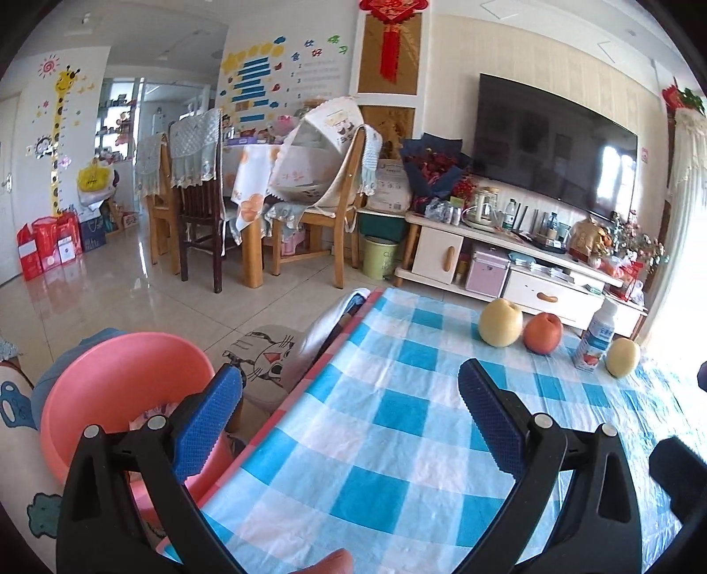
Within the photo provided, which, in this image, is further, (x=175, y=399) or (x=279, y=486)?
(x=175, y=399)

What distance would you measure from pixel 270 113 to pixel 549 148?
2103 mm

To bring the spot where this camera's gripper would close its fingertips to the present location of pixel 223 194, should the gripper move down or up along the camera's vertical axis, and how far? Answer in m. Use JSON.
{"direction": "up", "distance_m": 0.508}

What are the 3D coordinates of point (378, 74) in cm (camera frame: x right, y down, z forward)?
(19.9, -146.2, 141.9)

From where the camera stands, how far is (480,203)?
1.29 meters

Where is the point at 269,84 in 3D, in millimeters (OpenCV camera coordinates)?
(-681, -1737, 1753)

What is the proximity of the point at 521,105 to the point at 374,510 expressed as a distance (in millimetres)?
1905

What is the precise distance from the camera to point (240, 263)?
1740 millimetres

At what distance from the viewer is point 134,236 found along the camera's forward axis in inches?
86.81

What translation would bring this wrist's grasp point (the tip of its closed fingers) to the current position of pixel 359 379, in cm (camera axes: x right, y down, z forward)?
(1.3, 7.7, 18.9)

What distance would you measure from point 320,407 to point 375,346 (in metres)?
0.14

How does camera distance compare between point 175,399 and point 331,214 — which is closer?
point 175,399

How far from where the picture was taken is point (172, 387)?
0.28 m

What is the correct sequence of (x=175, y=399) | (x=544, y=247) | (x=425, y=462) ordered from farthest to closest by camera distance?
(x=544, y=247) > (x=175, y=399) > (x=425, y=462)

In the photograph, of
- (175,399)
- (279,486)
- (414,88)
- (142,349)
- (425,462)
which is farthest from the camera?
(414,88)

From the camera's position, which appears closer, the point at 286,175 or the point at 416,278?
the point at 286,175

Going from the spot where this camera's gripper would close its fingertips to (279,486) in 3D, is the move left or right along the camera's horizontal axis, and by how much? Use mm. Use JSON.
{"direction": "left", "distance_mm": 60}

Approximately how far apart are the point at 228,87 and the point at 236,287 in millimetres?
2063

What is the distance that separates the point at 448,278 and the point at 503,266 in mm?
334

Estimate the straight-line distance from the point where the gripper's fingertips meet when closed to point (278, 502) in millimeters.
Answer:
158

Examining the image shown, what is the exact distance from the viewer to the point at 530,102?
3.532ft

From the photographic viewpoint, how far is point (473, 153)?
137.7 centimetres

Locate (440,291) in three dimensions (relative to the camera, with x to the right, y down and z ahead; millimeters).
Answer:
(557, 20, 1596)

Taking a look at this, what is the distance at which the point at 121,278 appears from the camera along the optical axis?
140.6cm

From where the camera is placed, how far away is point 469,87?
49.06 inches

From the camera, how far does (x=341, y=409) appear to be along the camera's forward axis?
0.27 meters

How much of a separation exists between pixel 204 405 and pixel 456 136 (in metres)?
1.82
